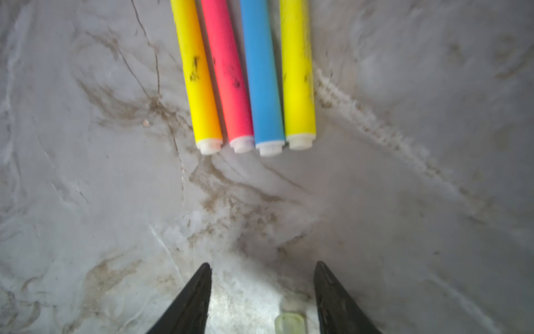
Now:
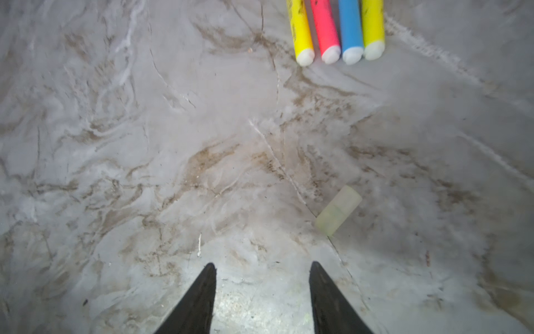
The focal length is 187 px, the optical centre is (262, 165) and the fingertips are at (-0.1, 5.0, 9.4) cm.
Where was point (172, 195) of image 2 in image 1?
[72, 322]
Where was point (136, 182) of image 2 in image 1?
[32, 299]
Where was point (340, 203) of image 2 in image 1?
out of view
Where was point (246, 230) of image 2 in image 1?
out of view
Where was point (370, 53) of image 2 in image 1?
[295, 145]
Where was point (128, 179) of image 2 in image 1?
[23, 293]
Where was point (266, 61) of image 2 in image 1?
[165, 141]
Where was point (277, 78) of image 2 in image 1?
[181, 168]
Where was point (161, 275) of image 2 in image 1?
out of view
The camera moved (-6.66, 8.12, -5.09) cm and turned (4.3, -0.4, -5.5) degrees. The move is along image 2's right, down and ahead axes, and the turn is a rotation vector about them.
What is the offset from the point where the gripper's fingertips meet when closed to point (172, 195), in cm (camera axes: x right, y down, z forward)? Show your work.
Same point in image 1: (72, 322)
Lens distortion: small
Without the rotation = (72, 322) rotated by (-4.3, 0.4, 5.5) degrees = (47, 326)
Parallax in y = 326 - 195 = 131 px
Pixels from centre = 326 - 165 = 161 px
Depth = (focal length * move down - pixels from centre * move ahead) / parallax = (187 * 8.12 - 161 * (-5.09)) / 131 = (1518.44 - (-819.49)) / 131 = 2337.93 / 131 = 17.8 cm
Right of the camera ≈ -8.6 cm
Down from the camera ≈ 2.7 cm
Offset = (right, down, depth) - fingertips = (-8.6, 2.7, 17.8) - (-0.1, 5.0, 9.4) = (-8.5, -2.3, 8.4) cm
If I closed now, would that point be between the fingertips? no
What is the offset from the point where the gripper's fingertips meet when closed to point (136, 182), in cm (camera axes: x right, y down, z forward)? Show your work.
Same point in image 1: (32, 299)
Lens distortion: small
Without the rotation = (32, 299) rotated by (-4.3, 0.4, 5.5) degrees = (10, 296)
Parallax in x = 10 - 136 = -126 px
Pixels from centre = 10 - 262 = -252 px
Depth = (focal length * move right - pixels from centre * move ahead) / parallax = (187 * (-6.66) - (-252) * (-5.09)) / (-126) = (-1245.42 - 1282.68) / (-126) = -2528.1 / (-126) = 20.1 cm
Right of the camera = (x - centre x) * depth / focal length = (136 - 262) * 20.1 / 187 = -13.5 cm
Down from the camera = (y - centre y) * depth / focal length = (182 - 165) * 20.1 / 187 = 1.8 cm
Offset = (right, down, depth) - fingertips = (-13.5, 1.8, 20.1) - (-0.1, 5.0, 9.4) = (-13.4, -3.2, 10.7) cm
If I closed now, would that point be between the fingertips? no
